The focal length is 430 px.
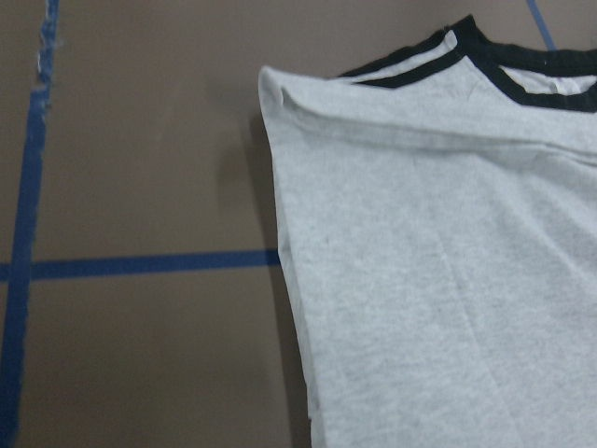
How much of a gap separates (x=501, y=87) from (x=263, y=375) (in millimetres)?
281

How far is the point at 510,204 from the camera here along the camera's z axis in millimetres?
296

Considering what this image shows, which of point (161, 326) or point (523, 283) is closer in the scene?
point (161, 326)

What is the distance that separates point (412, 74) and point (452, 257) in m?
0.143

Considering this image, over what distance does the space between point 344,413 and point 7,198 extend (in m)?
0.206

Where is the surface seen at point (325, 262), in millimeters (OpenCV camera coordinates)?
(15, 20, 244)

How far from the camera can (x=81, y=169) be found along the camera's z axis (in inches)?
9.45

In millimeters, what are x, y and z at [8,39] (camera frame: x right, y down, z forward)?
(-176, -114, 261)

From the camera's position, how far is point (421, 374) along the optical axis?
23.3cm

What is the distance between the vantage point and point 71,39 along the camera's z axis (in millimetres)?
271

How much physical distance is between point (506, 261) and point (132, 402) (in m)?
0.230

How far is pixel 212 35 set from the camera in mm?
297

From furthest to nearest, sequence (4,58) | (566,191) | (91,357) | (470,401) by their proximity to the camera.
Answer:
(566,191), (4,58), (470,401), (91,357)

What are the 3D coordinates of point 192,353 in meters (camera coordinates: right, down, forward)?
(-0.053, 0.063, 0.217)

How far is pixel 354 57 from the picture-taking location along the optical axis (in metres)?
0.319

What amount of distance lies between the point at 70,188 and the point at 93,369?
0.318 feet

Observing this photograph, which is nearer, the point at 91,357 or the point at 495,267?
the point at 91,357

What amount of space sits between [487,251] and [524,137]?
108 mm

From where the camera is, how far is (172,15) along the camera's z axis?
296 mm

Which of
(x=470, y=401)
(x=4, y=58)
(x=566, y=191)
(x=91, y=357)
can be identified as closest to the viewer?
(x=91, y=357)

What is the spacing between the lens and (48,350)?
20.3 cm

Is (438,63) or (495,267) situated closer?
(495,267)

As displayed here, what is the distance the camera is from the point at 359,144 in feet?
0.917
